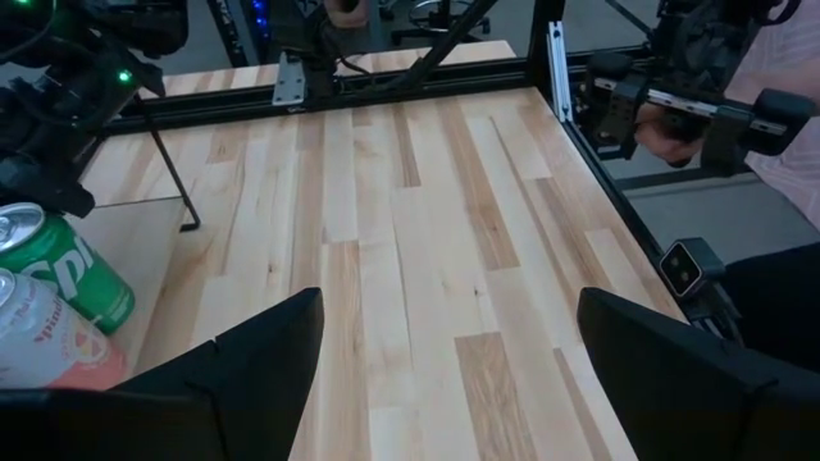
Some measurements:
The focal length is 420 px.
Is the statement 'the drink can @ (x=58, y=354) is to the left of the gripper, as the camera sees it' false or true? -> true
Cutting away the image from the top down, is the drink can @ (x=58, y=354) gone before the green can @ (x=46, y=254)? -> no
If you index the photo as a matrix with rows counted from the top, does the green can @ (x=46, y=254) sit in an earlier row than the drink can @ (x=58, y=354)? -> yes
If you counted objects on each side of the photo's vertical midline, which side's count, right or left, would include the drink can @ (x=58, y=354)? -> left
